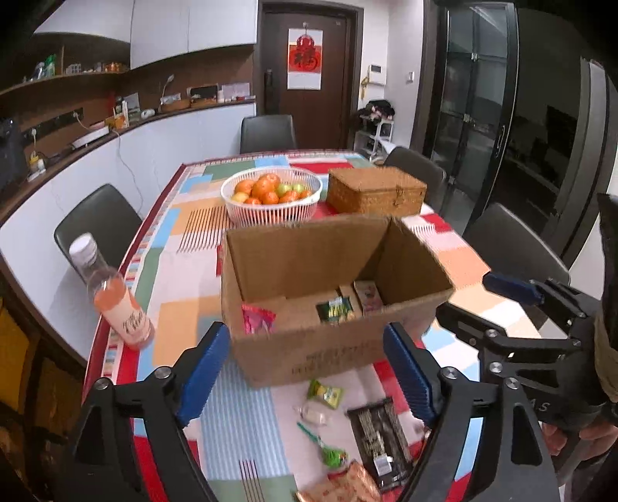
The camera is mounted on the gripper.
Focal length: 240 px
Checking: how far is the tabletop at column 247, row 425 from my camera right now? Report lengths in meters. approx. 0.234m
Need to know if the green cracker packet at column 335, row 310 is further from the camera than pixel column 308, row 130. no
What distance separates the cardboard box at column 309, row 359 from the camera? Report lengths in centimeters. approx. 22.6cm
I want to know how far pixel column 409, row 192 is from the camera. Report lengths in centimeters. approx. 56.7cm
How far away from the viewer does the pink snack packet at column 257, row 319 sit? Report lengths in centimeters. approx. 31.1cm
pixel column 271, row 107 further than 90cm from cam yes
